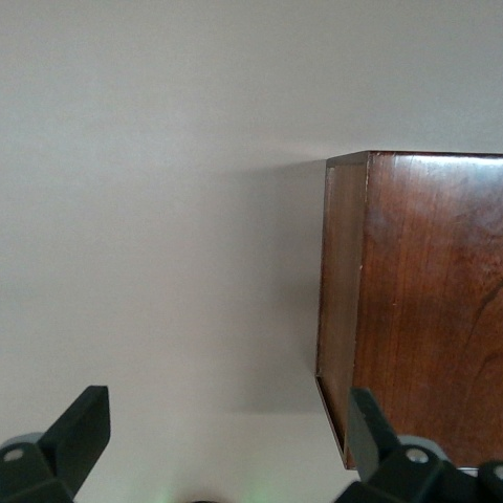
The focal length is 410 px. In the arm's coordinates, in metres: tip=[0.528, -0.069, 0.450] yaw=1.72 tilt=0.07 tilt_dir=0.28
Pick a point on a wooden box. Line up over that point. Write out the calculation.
Wooden box: at (454, 278)
Where the gripper would land: (244, 250)
Gap right in the image ~ 0.216 m
Gap up in the image ~ -0.003 m
Image right, in the arm's axes = (cos(yaw), sin(yaw)) = (cos(1.72), sin(1.72)) = (-0.149, 0.989)
Image up, in the arm's axes = (-sin(yaw), cos(yaw)) = (-0.989, -0.149)
Move = gap right * image right + gap up * image up = 0.216 * (-0.149, 0.989) + (-0.003) * (-0.989, -0.149) = (-0.029, 0.214) m
Target = tip + move = (0.528, -0.069) + (-0.029, 0.214) = (0.499, 0.145) m
Length of the move = sqrt((-0.029)**2 + 0.214**2) = 0.216 m
Lined up to begin with (within 0.02 m)? 0.216 >= 0.02, so no
